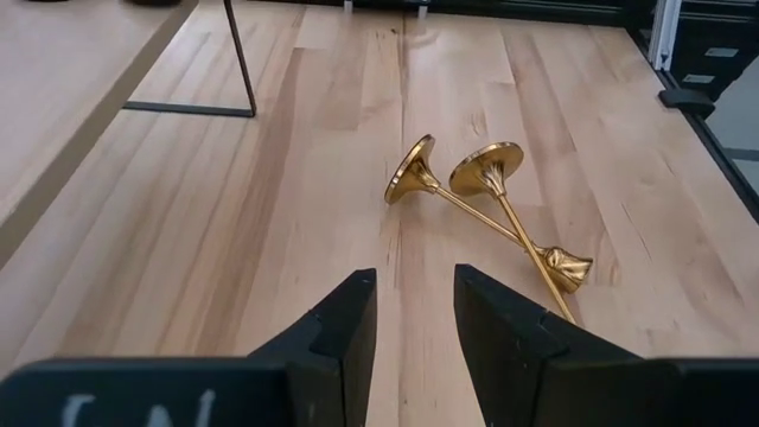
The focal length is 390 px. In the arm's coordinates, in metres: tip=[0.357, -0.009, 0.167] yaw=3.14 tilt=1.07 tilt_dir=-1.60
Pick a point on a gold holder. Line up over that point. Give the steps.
Gold holder: pixel (415, 178)
Where the gripper would land: (387, 425)
Gap right in the image ≈ 0.022 m
Gap up in the image ≈ 0.168 m
Image right, in the arm's axes = (cos(yaw), sin(yaw)) = (cos(3.14), sin(3.14)) = (-1.000, 0.002)
Image up, in the arm's axes = (-sin(yaw), cos(yaw)) = (-0.002, -1.000)
Move = gap right · image right + gap up · image up = 0.022 · (-1.000, 0.002) + 0.168 · (-0.002, -1.000) = (-0.022, -0.168) m
Target = tip + move = (0.357, -0.009) + (-0.022, -0.168) = (0.335, -0.177) m
Length of the move = √((-0.022)² + (-0.168)²) = 0.169 m
Already lined up (within 0.02 m)? 0.169 ≥ 0.02, so no
